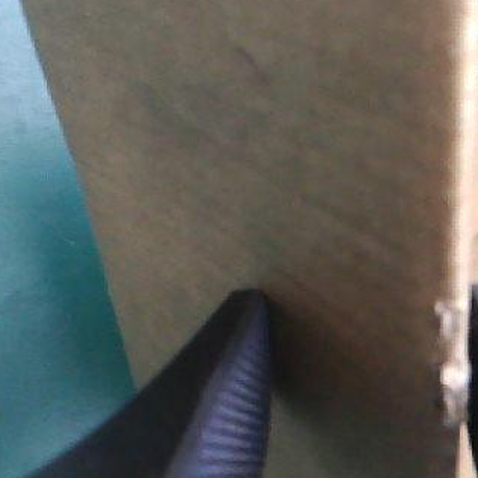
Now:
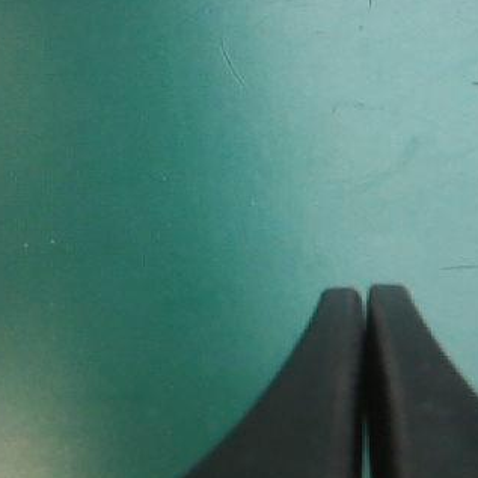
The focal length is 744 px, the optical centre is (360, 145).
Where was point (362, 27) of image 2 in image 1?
out of view
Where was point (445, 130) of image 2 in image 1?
out of view
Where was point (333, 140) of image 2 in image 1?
out of view
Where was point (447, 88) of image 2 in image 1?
out of view
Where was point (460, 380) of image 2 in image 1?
on the gripper
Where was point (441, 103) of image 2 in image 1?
out of view
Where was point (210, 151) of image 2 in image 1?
out of view
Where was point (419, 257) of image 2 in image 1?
out of view
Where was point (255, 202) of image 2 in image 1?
out of view
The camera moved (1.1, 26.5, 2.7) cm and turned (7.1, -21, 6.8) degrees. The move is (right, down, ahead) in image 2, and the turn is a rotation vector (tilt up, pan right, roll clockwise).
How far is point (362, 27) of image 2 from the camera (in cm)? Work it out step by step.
Same point in image 1: out of view, so can't triangulate
Depth by eye: about 22.9 cm
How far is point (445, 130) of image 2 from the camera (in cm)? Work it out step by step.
Same point in image 1: out of view, so can't triangulate
Depth by eye: about 22.4 cm
